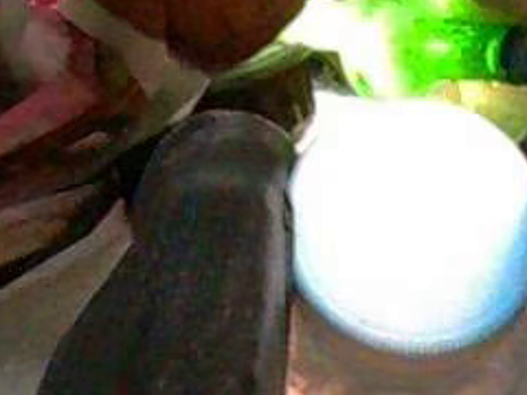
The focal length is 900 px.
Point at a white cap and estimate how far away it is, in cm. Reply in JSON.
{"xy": [418, 233], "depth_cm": 8.5}
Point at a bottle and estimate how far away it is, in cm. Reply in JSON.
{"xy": [398, 42], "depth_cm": 45.1}
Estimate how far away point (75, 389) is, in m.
0.061
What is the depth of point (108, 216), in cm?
37.4
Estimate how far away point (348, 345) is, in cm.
8.7
